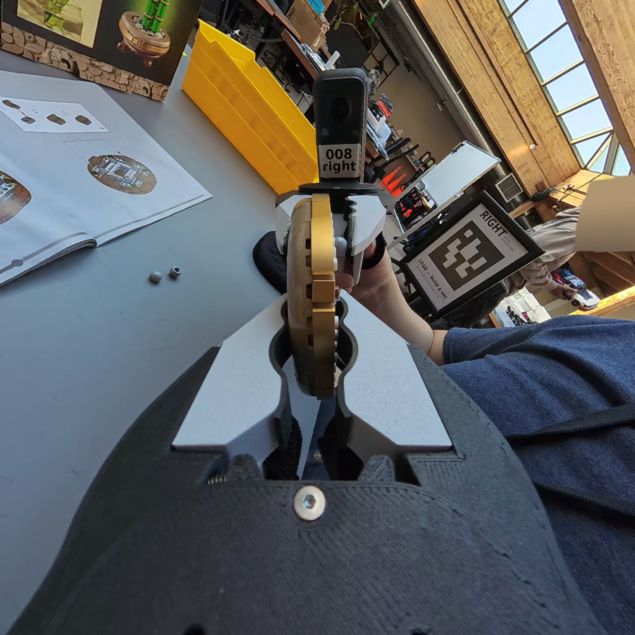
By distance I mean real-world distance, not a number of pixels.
Next, the distance between point (133, 285) and point (256, 318). Round it.
0.19 m

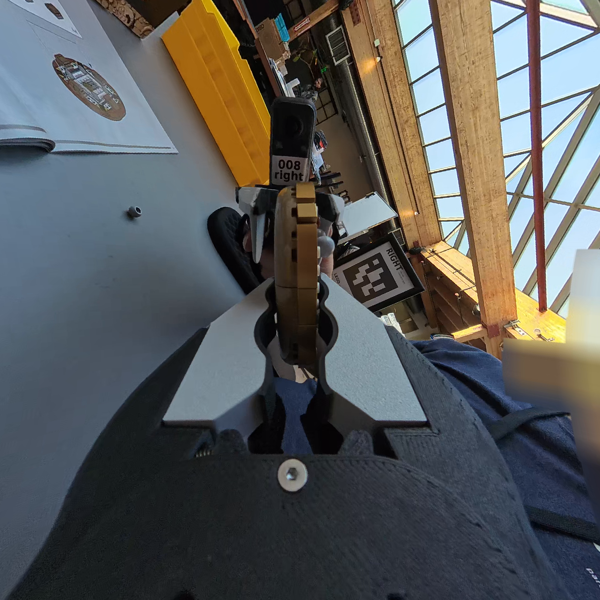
Next, the distance between point (492, 286) and point (204, 239). Round it.
5.92 m

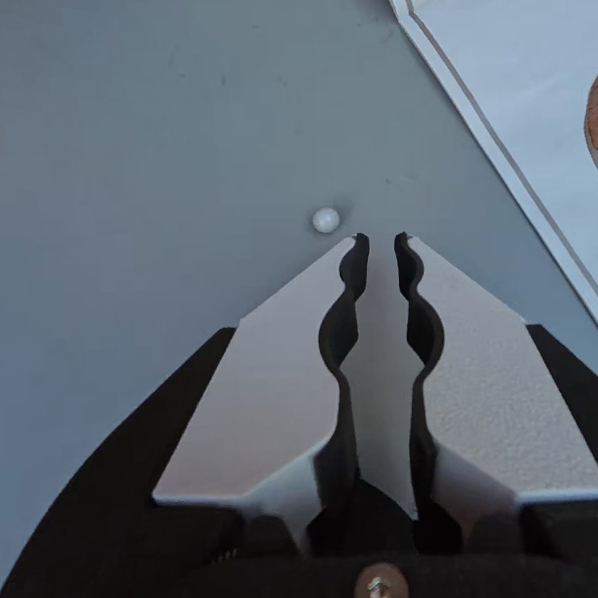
Next, the distance between point (564, 103) and point (204, 166). Round it.
0.15 m

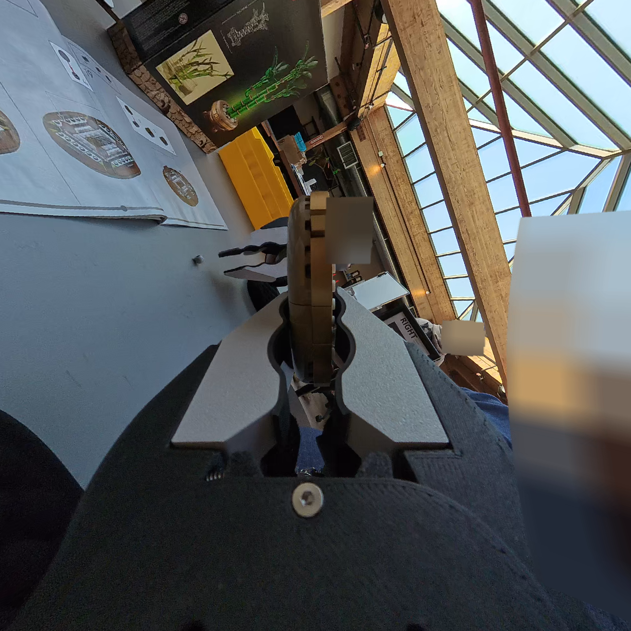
Next, the distance between point (12, 60) and point (135, 267). Round it.
0.15 m

